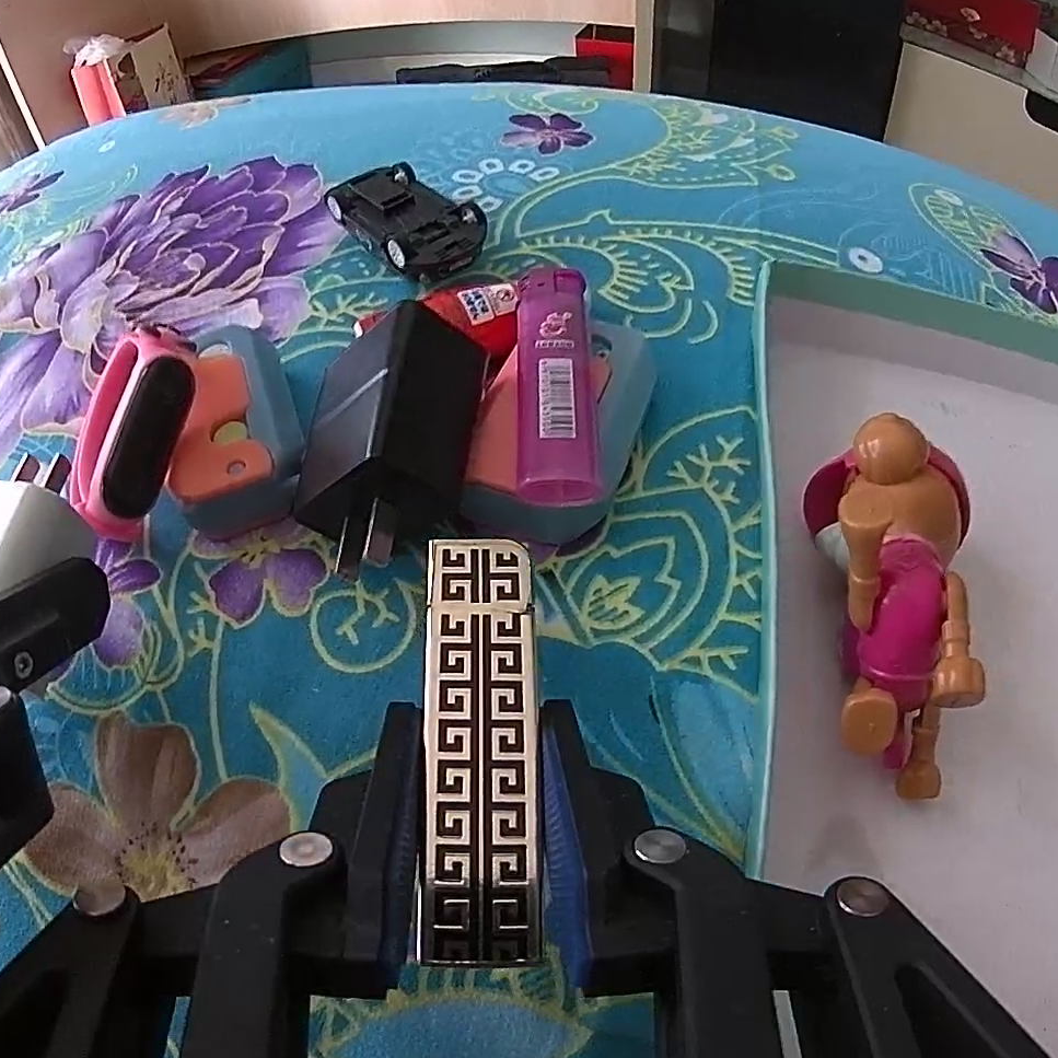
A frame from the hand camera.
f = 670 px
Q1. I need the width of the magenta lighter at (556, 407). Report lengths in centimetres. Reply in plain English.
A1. I'd say 1.7 cm.

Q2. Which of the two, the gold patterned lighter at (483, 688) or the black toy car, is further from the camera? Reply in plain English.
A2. The black toy car is the farther one.

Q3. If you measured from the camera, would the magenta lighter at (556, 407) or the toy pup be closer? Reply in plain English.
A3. The toy pup sits closer.

